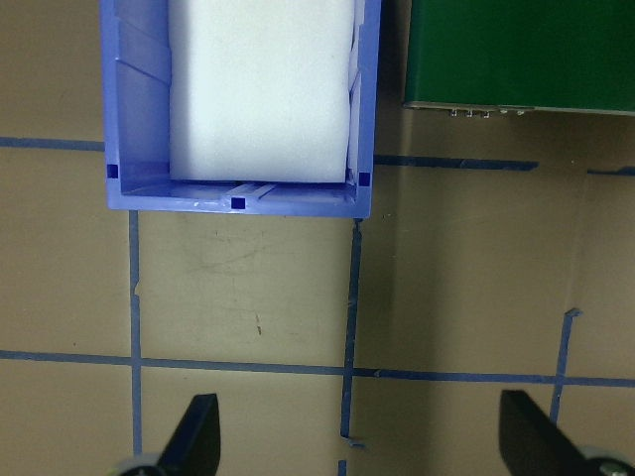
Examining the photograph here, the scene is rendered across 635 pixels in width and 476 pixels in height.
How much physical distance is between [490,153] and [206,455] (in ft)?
1.41

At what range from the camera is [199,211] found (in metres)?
0.35

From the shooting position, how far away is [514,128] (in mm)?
467

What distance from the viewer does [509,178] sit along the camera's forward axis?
0.48 metres

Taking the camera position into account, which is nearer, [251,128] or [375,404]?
[251,128]

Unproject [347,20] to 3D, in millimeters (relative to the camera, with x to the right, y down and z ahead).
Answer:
(24, -201, 424)

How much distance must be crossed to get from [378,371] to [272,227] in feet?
0.66

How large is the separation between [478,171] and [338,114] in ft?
0.52

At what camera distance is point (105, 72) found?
335 millimetres

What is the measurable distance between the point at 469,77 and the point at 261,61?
0.618 ft

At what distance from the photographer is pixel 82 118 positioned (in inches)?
18.69

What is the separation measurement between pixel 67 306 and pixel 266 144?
0.29 m

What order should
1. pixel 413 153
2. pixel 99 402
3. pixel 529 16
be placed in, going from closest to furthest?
pixel 529 16 < pixel 413 153 < pixel 99 402

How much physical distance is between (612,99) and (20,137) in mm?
572

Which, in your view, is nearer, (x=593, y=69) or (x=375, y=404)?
(x=593, y=69)

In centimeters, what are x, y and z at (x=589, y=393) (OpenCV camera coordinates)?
(30.4, 17.6, 51.8)

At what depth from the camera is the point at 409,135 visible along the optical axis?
47.1 centimetres

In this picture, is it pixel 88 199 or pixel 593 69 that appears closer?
pixel 593 69

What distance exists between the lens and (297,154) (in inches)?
17.43

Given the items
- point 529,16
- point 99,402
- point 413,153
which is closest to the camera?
point 529,16

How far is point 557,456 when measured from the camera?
0.11 metres

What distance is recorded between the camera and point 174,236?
0.50m

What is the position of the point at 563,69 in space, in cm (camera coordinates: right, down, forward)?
(20.5, -14.3, 38.8)
